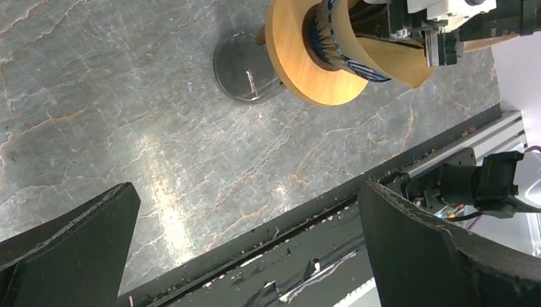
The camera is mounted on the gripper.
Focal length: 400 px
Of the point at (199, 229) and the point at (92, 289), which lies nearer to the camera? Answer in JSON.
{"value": "point at (92, 289)"}
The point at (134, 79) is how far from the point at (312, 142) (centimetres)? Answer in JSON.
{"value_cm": 24.0}
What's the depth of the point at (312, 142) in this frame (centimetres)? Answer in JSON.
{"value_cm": 52.3}
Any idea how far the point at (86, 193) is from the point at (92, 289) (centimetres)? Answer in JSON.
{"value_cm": 29.1}
